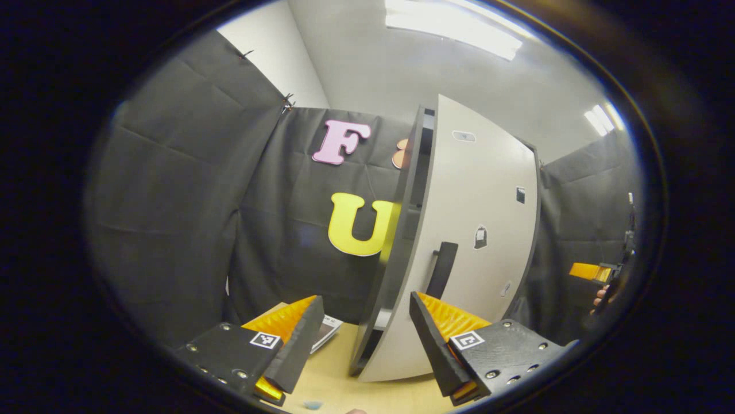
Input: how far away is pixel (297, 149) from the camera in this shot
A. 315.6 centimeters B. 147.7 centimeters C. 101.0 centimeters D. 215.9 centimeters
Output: C
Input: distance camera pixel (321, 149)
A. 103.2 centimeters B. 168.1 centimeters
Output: A
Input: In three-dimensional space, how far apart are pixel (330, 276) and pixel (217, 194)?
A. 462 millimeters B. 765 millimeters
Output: B
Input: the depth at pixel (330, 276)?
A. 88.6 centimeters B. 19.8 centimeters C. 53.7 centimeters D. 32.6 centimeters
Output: A
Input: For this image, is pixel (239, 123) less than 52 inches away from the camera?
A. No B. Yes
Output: B
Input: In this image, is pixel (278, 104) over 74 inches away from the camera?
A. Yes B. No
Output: B
